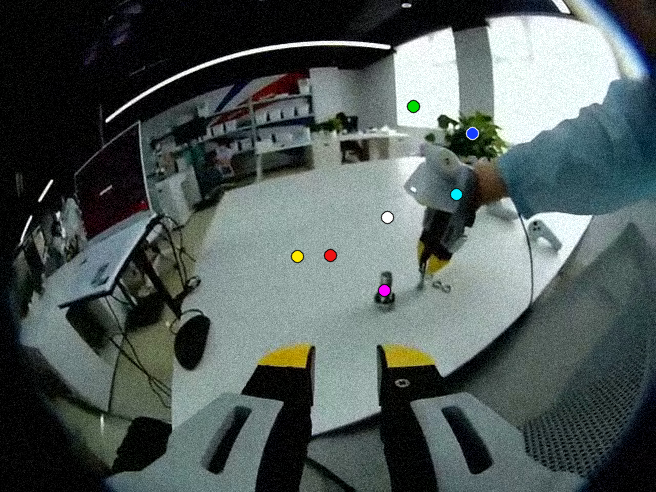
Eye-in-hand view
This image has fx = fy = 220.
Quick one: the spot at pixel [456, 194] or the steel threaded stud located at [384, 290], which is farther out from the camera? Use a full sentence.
Of the steel threaded stud located at [384, 290] and the spot at pixel [456, 194], the one farther from the camera is the steel threaded stud located at [384, 290].
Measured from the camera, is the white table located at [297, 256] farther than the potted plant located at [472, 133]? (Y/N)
N
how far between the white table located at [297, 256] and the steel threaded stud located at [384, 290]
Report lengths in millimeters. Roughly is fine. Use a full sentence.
The straight-line distance between the white table located at [297, 256] and the steel threaded stud located at [384, 290] is 246 millimeters.
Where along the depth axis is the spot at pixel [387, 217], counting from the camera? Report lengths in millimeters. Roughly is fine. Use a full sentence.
The spot at pixel [387, 217] sits 628 millimeters from the camera.
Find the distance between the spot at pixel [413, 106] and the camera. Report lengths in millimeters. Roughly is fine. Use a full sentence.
The picture puts the spot at pixel [413, 106] at a depth of 3381 millimeters.
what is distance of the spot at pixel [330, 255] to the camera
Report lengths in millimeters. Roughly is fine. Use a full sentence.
The depth of the spot at pixel [330, 255] is 496 millimeters.
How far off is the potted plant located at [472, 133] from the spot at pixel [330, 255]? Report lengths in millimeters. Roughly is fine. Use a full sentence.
The direct distance between the spot at pixel [330, 255] and the potted plant located at [472, 133] works out to 894 millimeters.
